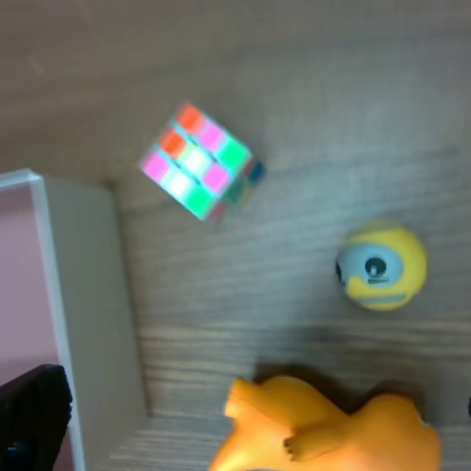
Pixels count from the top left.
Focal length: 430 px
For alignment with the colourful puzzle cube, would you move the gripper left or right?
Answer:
Left
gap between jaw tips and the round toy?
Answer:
~17.7 cm
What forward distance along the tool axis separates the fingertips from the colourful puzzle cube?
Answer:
~20.2 cm
